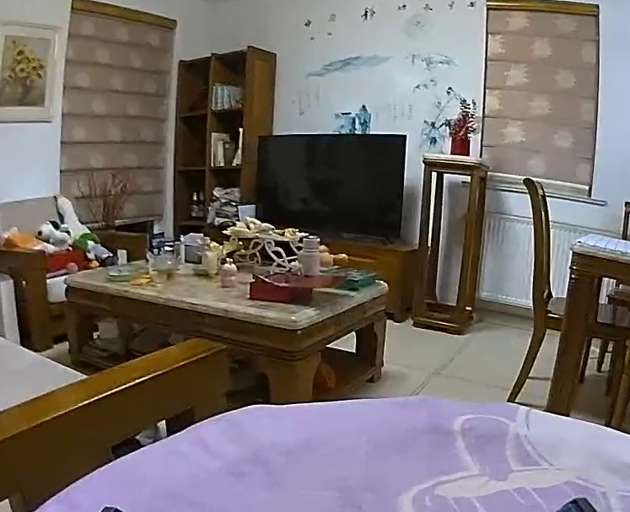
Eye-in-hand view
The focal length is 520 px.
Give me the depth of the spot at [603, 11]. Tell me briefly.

Roughly 2.99 m.

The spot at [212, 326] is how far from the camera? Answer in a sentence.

The spot at [212, 326] sits about 1.91 m away.

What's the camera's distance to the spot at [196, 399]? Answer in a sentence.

The depth is 1.05 m.

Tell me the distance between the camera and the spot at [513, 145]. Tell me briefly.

Somewhere near 3.46 m.

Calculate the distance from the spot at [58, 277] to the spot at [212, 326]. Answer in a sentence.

It's about 1.30 m.

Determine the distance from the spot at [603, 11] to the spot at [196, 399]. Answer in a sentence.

It's about 3.62 m.

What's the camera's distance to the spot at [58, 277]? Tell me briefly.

Approximately 2.66 m.

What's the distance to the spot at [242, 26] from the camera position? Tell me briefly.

Roughly 4.49 m from the viewpoint.

